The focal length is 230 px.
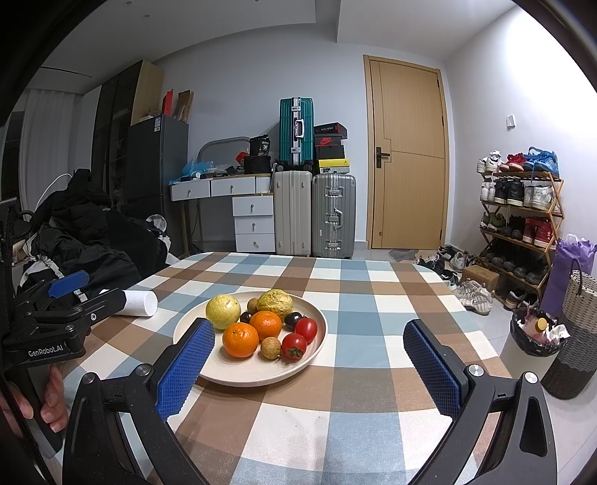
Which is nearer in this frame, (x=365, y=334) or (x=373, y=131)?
(x=365, y=334)

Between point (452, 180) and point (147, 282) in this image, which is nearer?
point (147, 282)

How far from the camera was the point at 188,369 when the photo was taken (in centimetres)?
7.8

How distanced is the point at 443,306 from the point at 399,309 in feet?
0.287

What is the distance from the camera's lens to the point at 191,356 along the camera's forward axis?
0.272 ft

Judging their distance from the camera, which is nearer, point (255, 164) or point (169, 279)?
point (169, 279)

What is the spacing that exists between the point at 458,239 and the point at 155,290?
2581 millimetres

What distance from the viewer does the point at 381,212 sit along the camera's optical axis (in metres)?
2.256

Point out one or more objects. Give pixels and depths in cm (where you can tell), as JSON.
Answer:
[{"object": "shoe rack", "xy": [522, 208]}, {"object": "fruits", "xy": [261, 328], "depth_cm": 26.5}, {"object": "door", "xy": [407, 156], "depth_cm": 205.0}, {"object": "paper roll", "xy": [140, 303], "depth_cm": 29.3}, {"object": "table", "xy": [373, 306], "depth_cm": 37.6}, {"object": "drawer desk", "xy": [238, 212], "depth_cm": 181.0}]

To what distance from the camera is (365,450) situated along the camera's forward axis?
0.438 feet

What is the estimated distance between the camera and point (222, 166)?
207.6 centimetres

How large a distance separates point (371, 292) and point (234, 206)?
5.352ft

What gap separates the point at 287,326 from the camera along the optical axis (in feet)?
0.991

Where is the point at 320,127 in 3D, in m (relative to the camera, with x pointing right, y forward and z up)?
(0.095, 1.771, 1.140)

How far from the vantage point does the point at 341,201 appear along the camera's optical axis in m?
1.734

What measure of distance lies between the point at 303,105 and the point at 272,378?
1.932 meters

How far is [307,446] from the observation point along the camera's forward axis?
14.2cm

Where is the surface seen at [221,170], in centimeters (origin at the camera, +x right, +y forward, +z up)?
(-85.3, 199.3, 85.4)
